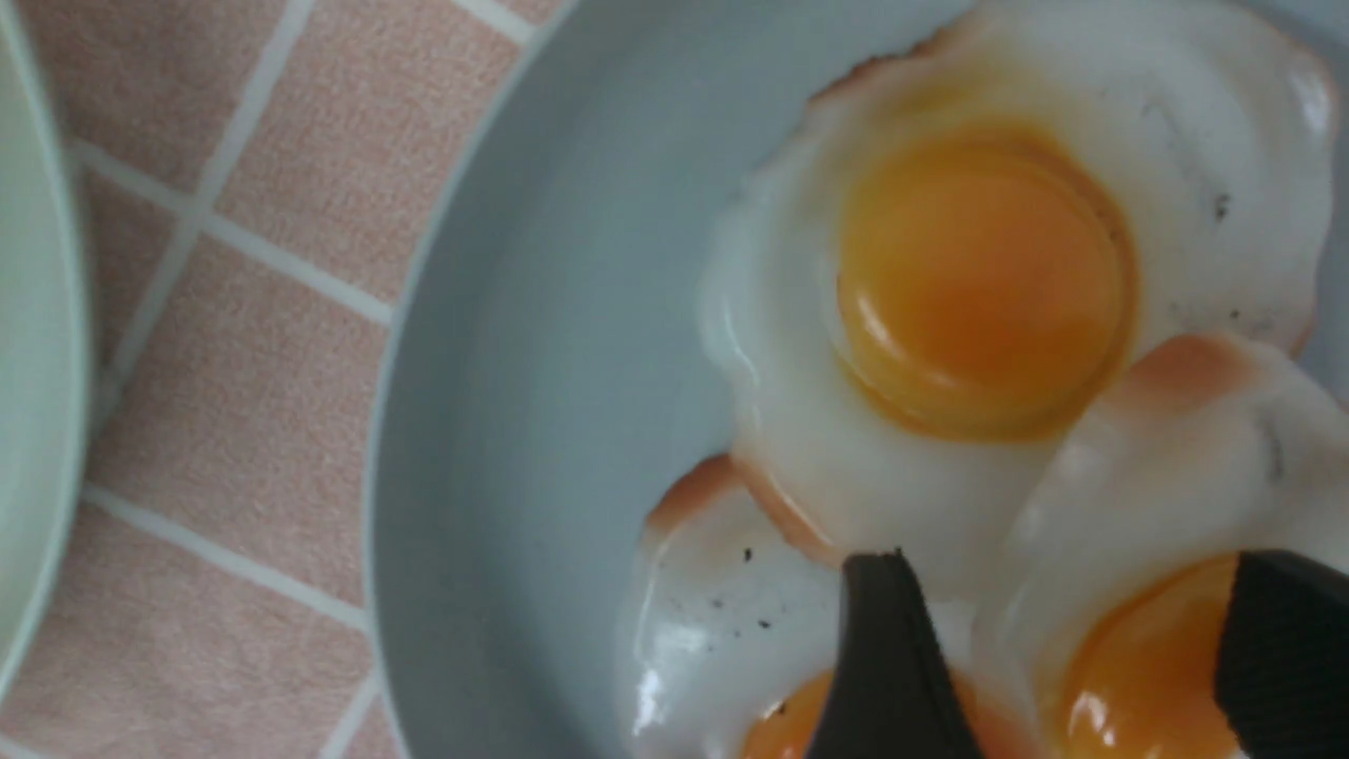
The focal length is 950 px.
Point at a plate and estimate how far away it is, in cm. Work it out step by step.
Location: (554, 399)
Edges: (420, 257), (727, 396)
Apparent size = √((727 - 420)² + (396 - 257)²) = 337 px
Physical size ≈ 4.6 cm
Depth = focal length · physical size / apparent size = 950 · 4.6 / 337 = 13.0 cm
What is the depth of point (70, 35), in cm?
11.9
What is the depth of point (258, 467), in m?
0.13
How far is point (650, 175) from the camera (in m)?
0.13
